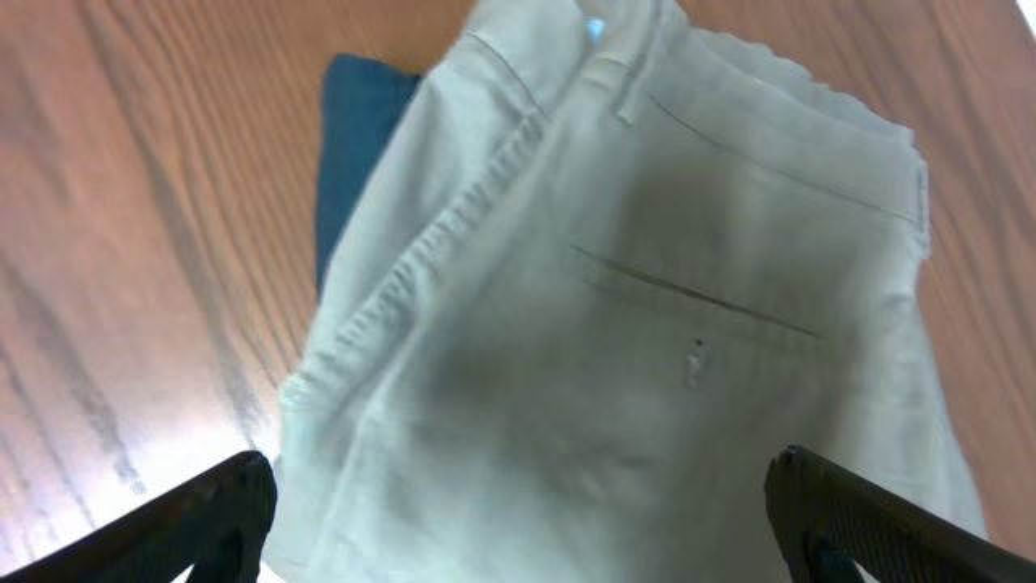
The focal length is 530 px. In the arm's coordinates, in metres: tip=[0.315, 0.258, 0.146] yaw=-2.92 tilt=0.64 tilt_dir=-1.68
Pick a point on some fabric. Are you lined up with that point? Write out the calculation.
Fabric: at (368, 89)
Spot straight below the gripper: (440, 411)
Error right in the image ≈ -0.040 m
Error up in the image ≈ 0.155 m
Image right, in the arm's axes = (cos(yaw), sin(yaw)) = (cos(-2.92), sin(-2.92)) = (-0.976, -0.220)
Image up, in the arm's axes = (-sin(yaw), cos(yaw)) = (0.220, -0.976)
Move = error right × image right + error up × image up = -0.040 × (-0.976, -0.220) + 0.155 × (0.220, -0.976) = (0.073, -0.142) m
Goal = tip + move = (0.315, 0.258) + (0.073, -0.142) = (0.388, 0.116) m
Distance to move = √(0.073² + (-0.142)²) = 0.160 m
Lined up (within 0.02 m)? 0.160 ≥ 0.02, so no
